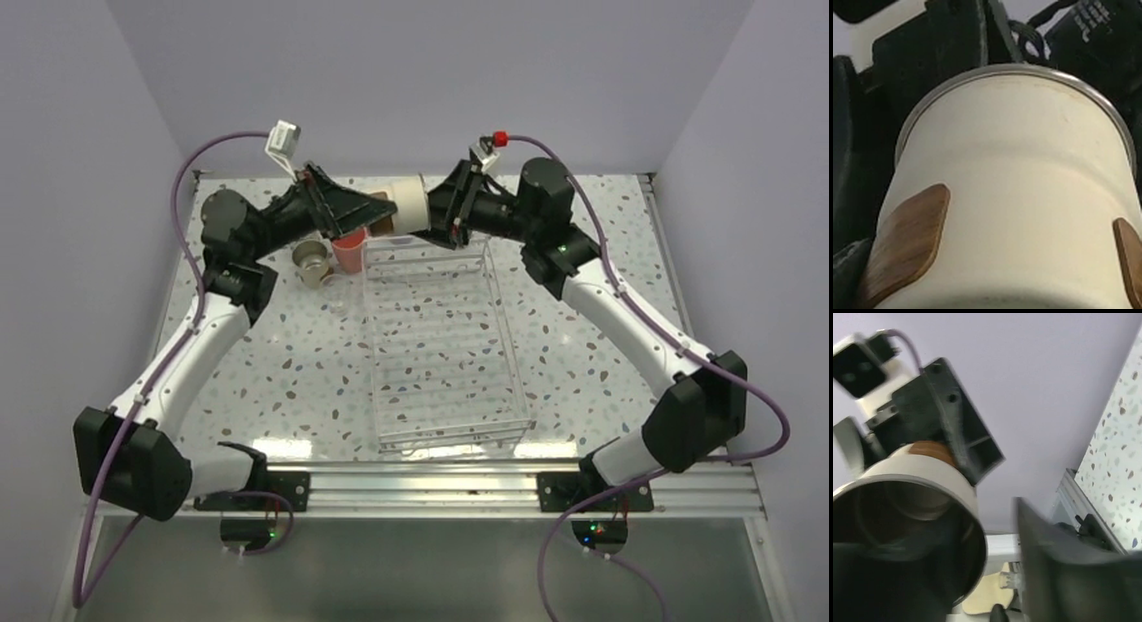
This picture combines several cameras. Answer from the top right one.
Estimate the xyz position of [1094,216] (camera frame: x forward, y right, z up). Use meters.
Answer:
(0.119, 0.023, -0.013)

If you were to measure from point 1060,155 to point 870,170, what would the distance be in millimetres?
103

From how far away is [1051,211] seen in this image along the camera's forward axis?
4.52 inches

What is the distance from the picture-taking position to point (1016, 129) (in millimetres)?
139

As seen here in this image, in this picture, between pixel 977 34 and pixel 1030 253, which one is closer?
pixel 1030 253

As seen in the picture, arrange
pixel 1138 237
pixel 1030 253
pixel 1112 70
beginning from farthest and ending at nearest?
1. pixel 1112 70
2. pixel 1138 237
3. pixel 1030 253

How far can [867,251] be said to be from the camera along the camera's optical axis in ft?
0.441

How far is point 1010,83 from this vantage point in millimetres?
158

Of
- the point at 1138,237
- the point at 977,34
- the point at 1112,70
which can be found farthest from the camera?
the point at 1112,70

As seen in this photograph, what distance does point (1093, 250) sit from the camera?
0.358 feet

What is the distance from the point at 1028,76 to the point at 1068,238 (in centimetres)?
6.5

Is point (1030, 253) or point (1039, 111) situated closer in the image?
point (1030, 253)

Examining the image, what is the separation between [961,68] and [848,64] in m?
0.058

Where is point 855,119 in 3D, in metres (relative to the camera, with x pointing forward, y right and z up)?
(0.224, -0.050, 0.013)

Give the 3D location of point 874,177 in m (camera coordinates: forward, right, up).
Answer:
(0.215, -0.041, -0.009)

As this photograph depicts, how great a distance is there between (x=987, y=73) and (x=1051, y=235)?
0.229ft

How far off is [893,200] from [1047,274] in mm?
52

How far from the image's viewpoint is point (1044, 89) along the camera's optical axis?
15.6 centimetres

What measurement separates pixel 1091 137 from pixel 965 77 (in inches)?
1.71

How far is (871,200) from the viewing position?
8.20 inches

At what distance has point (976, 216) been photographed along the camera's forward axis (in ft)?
0.375

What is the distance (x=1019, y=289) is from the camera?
0.098 metres
